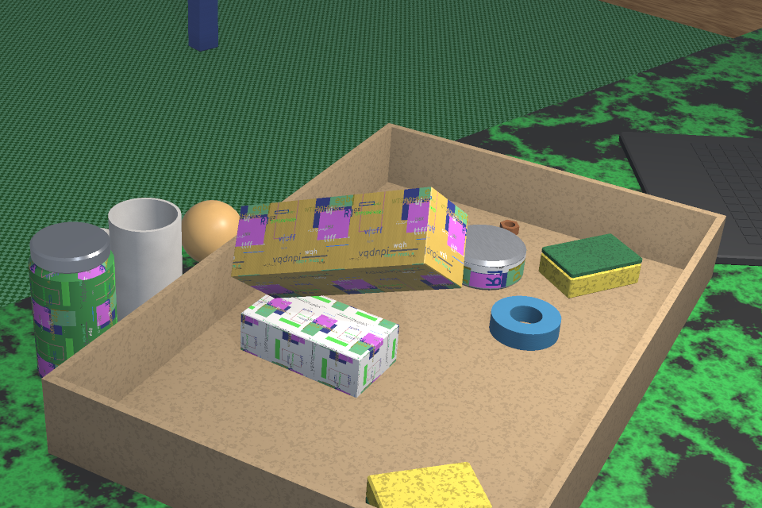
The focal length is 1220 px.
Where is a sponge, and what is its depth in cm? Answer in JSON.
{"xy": [590, 265], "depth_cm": 125.7}
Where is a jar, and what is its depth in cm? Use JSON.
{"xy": [70, 290], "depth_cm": 101.4}
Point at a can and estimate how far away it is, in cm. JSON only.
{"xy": [492, 258], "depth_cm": 124.8}
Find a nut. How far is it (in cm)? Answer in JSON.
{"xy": [510, 226], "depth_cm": 137.4}
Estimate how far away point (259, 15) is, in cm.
377.0
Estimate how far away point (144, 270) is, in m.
1.12
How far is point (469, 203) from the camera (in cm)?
141.7
